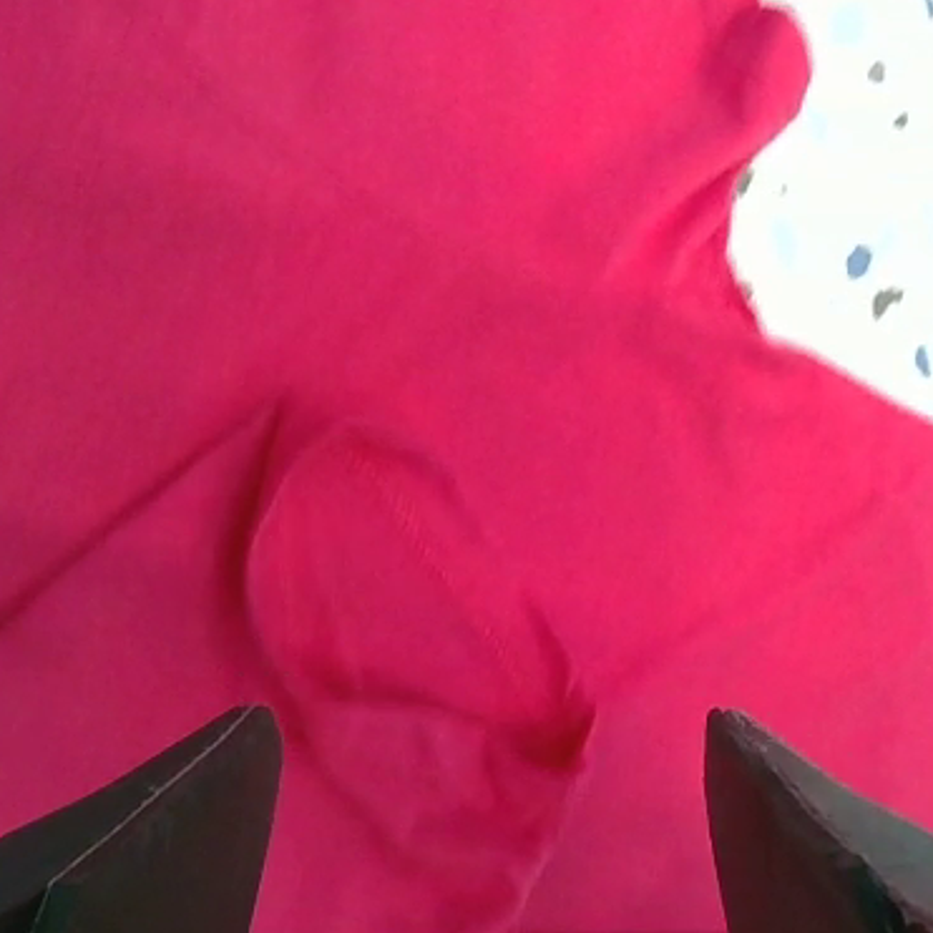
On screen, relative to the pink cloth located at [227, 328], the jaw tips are lower.
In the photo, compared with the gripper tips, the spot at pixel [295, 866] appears lower.
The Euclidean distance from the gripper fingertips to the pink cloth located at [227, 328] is 0.124 metres.
